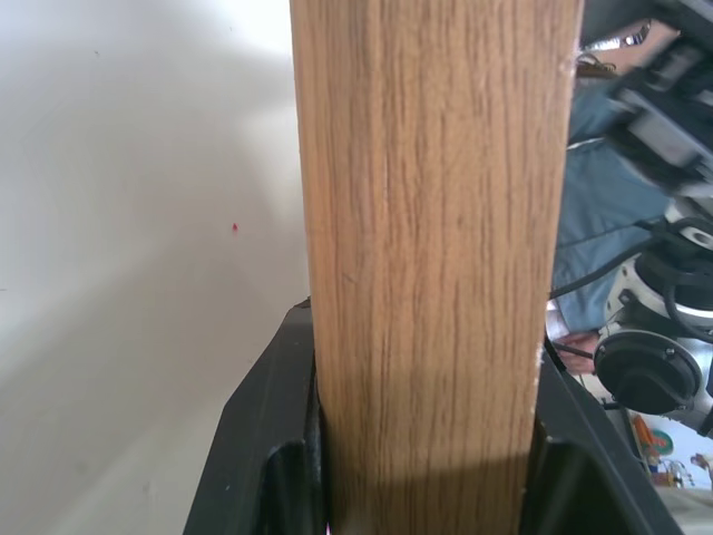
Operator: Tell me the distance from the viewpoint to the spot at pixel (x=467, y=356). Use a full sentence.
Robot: From the lens, the spot at pixel (x=467, y=356) is about 2.1 inches away.
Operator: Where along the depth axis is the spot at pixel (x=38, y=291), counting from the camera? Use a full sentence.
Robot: The picture puts the spot at pixel (x=38, y=291) at a depth of 4.5 inches.
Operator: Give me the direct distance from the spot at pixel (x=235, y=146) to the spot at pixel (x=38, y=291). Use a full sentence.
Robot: The distance separating the spot at pixel (x=235, y=146) and the spot at pixel (x=38, y=291) is roughly 4.0 inches.
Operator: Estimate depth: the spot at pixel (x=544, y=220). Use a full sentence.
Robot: In camera coordinates, the spot at pixel (x=544, y=220) has a depth of 2.0 inches.
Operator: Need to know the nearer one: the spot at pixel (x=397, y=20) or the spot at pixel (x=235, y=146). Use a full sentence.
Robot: Looking at the spot at pixel (x=397, y=20) and the spot at pixel (x=235, y=146), what sits nearer the lens is the spot at pixel (x=397, y=20).
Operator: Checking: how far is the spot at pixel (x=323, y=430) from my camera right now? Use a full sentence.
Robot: The spot at pixel (x=323, y=430) appears at a camera distance of 2.4 inches.
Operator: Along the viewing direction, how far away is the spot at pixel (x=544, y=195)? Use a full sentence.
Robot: The spot at pixel (x=544, y=195) is at a depth of 2.0 inches.
